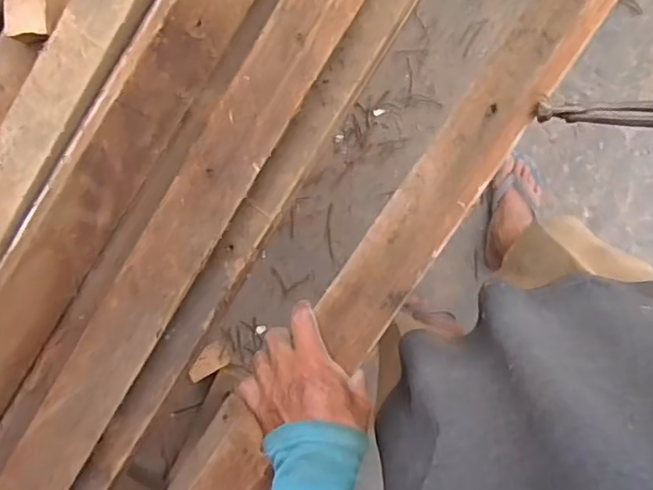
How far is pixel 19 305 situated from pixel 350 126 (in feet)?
2.929

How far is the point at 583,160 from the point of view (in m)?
1.255

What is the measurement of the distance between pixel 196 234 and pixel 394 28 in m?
0.250

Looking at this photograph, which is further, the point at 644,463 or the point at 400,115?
the point at 400,115

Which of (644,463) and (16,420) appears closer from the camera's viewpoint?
(644,463)

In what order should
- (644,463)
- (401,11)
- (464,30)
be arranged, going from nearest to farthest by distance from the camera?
(644,463) → (401,11) → (464,30)

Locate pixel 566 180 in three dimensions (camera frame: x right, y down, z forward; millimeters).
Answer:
(527, -145, 1268)

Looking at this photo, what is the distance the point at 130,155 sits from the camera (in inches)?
19.23

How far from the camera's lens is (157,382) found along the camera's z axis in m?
0.565

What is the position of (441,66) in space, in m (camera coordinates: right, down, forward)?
(0.251, -0.390, 1.234)

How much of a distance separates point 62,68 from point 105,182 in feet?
0.329

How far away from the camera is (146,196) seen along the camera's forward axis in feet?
1.682

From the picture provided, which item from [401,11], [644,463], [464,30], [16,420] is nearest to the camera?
[644,463]

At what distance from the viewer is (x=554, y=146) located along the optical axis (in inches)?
49.46

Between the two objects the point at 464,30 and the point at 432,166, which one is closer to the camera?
the point at 432,166

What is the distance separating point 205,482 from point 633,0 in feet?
3.989

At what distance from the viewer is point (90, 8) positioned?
45.8 centimetres

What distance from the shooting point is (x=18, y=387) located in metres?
0.550

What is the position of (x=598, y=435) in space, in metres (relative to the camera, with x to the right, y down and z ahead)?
(0.146, 0.101, 0.327)

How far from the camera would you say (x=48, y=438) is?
53.6 centimetres

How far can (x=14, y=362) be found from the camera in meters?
0.533

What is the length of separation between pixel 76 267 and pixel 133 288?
54 mm

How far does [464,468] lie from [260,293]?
978mm
